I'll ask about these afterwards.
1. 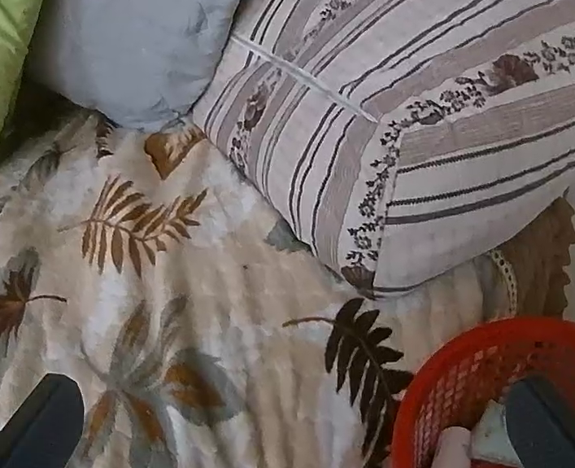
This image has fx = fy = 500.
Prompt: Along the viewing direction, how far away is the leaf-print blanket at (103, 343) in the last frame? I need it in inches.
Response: 14.2 inches, roughly.

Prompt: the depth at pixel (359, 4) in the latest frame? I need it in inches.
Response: I'd say 18.2 inches.

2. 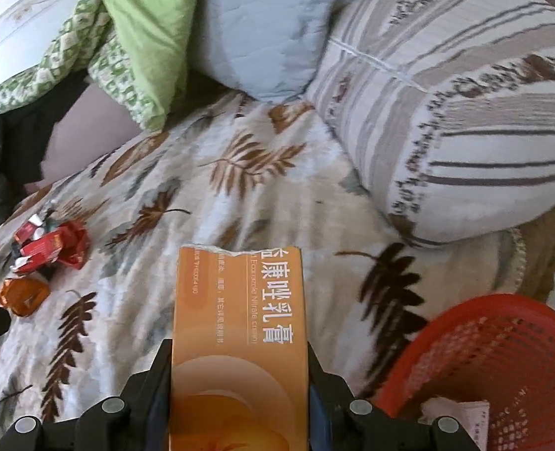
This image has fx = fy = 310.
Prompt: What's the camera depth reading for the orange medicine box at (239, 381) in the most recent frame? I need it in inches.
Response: The orange medicine box at (239, 381) in the most recent frame sits about 3.4 inches away.

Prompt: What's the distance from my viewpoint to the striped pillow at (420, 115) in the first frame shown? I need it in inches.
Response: The depth is 12.9 inches.

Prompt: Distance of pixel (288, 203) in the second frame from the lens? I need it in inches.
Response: Estimated at 13.0 inches.

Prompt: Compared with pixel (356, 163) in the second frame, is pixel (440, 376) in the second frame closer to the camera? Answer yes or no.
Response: yes

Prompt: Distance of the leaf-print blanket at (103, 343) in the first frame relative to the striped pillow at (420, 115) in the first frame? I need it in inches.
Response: That's roughly 11.3 inches.

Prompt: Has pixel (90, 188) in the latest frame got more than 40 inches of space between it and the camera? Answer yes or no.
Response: no

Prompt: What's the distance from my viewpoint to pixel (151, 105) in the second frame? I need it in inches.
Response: 20.2 inches, roughly.

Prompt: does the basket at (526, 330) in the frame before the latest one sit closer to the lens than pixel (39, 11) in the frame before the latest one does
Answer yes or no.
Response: yes

